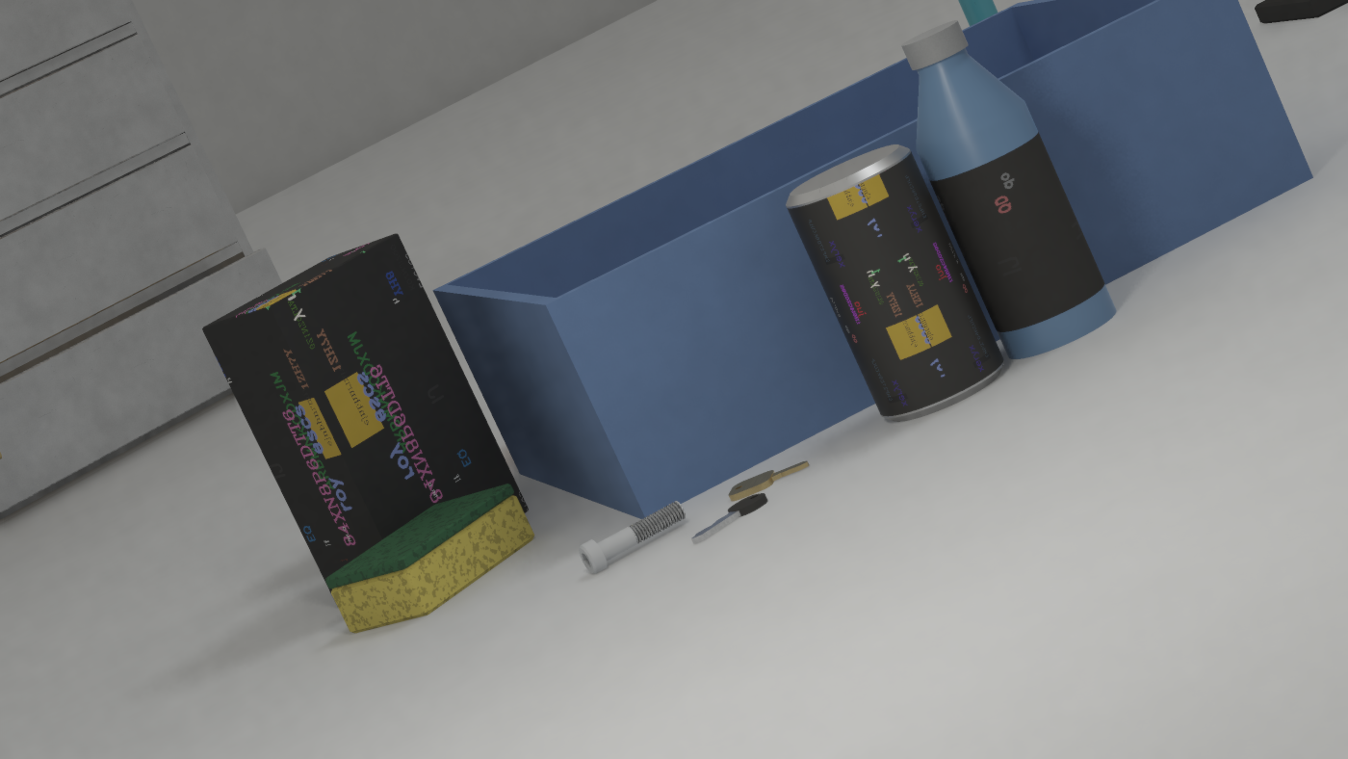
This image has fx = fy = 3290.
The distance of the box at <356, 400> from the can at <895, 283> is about 0.3 m.
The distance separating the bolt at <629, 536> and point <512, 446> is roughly 0.3 m.
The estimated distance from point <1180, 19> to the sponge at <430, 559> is 0.5 m.
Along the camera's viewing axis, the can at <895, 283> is 1.6 m out.
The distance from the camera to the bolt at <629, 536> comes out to 1.6 m.
